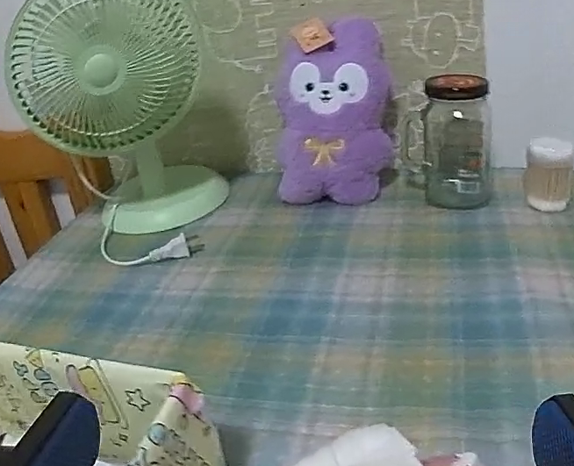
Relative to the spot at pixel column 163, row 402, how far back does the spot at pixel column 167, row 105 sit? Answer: 11 in.
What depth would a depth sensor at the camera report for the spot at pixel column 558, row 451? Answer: 4 in.
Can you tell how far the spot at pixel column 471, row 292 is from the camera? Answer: 18 in.
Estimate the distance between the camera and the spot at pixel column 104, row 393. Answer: 11 in.
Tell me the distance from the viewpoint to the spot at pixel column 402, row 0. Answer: 24 in.
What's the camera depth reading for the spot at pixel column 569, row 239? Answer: 19 in.
